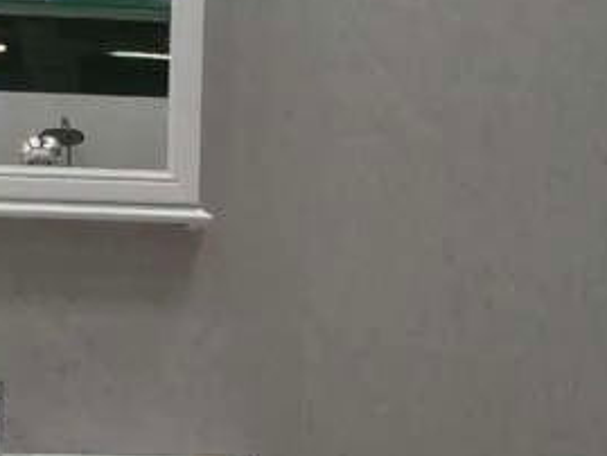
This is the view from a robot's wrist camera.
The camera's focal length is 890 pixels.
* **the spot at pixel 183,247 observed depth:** 1.3 m
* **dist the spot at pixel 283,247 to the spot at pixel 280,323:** 0.1 m
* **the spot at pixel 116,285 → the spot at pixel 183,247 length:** 0.1 m
